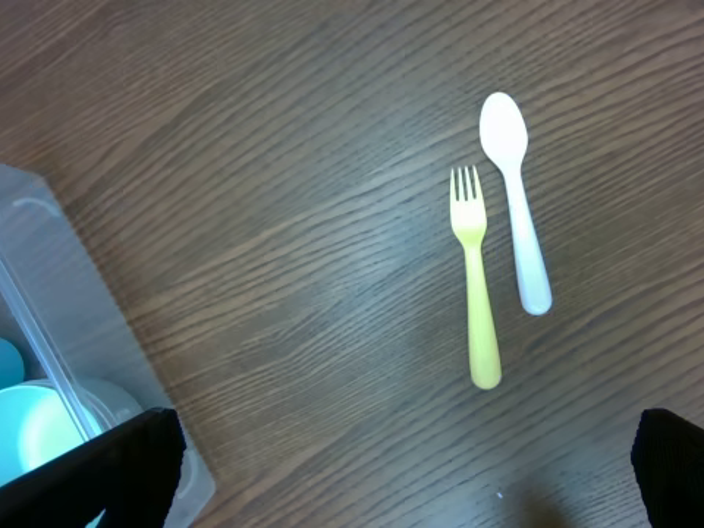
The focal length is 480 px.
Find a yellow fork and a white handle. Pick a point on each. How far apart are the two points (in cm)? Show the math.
Yellow fork: at (468, 210), depth ≈ 34.6 cm
White handle: at (530, 263), depth ≈ 34.2 cm
Difference across the image ≈ 5.8 cm
Depth difference = 34.6 - 34.2 = 0.4 cm
Distance = √(difference across the image² + depth difference²) = √(5.8² + 0.4²) = 5.8 cm
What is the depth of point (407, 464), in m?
0.359
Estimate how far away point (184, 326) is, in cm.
37.3
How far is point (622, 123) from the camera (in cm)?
34.2
